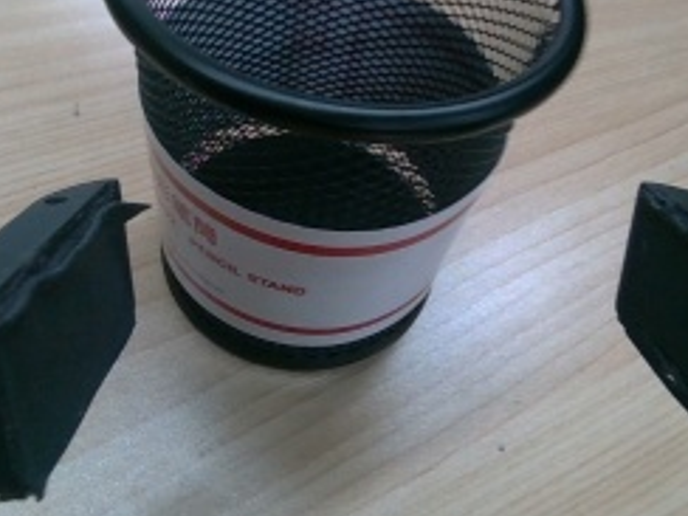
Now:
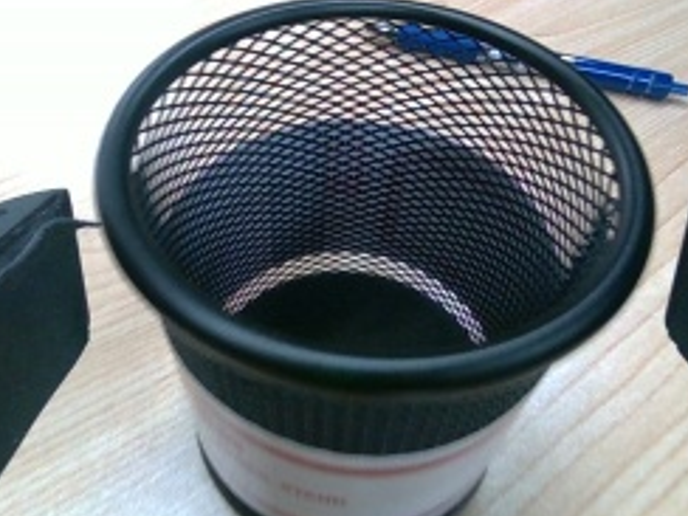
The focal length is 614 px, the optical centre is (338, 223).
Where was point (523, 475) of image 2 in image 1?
out of view
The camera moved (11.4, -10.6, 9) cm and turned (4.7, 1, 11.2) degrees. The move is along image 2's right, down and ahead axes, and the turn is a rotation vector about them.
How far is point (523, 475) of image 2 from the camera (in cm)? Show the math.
In image 1: out of view, so can't triangulate
Depth ≈ 16.3 cm
